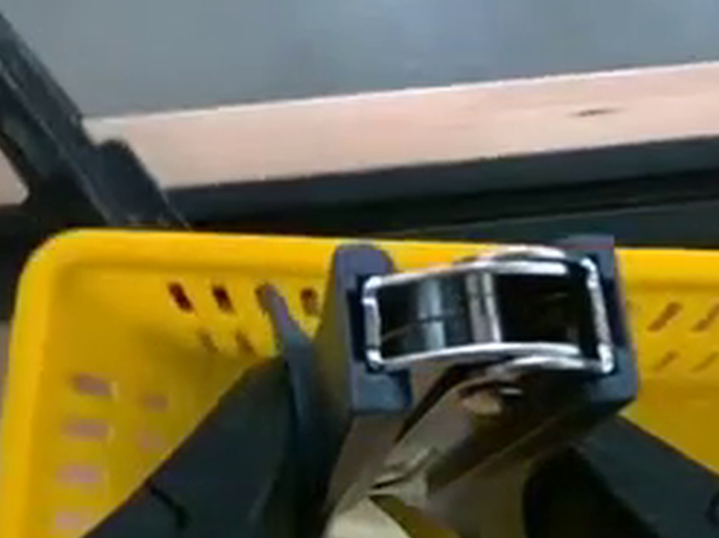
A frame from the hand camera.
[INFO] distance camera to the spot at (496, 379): 72 millimetres
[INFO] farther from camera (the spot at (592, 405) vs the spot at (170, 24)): the spot at (170, 24)
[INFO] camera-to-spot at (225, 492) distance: 74 millimetres
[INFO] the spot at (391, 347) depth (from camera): 73 millimetres
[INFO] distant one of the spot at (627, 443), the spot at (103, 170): the spot at (103, 170)
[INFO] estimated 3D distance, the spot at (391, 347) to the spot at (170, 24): 757 millimetres
